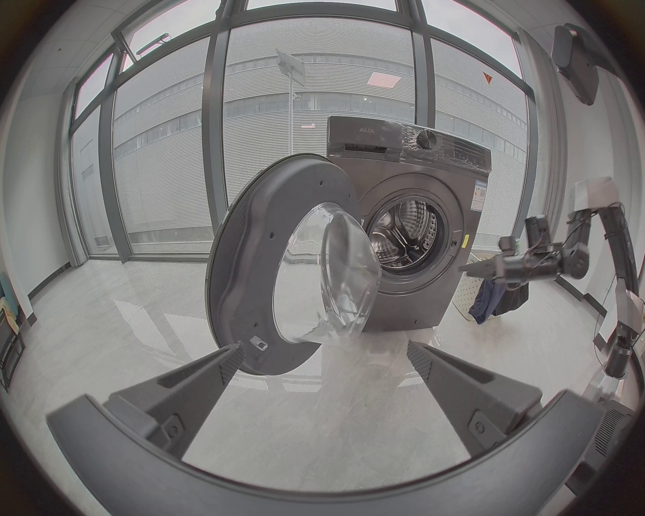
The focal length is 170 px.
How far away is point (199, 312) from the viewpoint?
0.84m

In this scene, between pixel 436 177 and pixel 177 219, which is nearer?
pixel 436 177

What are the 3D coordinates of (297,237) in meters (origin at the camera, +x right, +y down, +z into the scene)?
(-0.036, -0.029, 0.249)

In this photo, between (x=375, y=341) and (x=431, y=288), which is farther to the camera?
(x=375, y=341)

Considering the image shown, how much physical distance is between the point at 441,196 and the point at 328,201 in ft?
1.45

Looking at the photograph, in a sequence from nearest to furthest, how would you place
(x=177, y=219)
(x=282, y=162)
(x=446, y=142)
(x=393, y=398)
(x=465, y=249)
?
(x=282, y=162) < (x=446, y=142) < (x=393, y=398) < (x=465, y=249) < (x=177, y=219)

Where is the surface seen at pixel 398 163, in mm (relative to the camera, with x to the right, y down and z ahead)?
(224, -278, 450)

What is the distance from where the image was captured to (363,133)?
1.361ft

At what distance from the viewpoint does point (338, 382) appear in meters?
0.56

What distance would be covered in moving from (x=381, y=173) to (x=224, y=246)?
0.47 metres

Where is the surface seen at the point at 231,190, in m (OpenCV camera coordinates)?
(-0.693, -0.516, 1.199)

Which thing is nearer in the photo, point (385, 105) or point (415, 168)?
point (415, 168)

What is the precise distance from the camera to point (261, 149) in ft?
3.53

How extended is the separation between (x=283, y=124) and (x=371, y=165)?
0.94 meters

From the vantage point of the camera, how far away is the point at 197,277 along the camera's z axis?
115.5 cm

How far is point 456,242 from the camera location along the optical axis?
1.827 feet

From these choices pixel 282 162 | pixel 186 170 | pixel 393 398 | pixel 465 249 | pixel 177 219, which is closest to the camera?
pixel 282 162

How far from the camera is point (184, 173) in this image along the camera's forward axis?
1.09m

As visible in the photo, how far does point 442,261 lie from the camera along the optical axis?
0.60m

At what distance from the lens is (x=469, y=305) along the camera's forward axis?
2.516ft

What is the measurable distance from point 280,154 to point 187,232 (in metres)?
1.06

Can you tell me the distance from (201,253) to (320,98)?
5.180 feet

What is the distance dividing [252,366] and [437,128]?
1661 millimetres
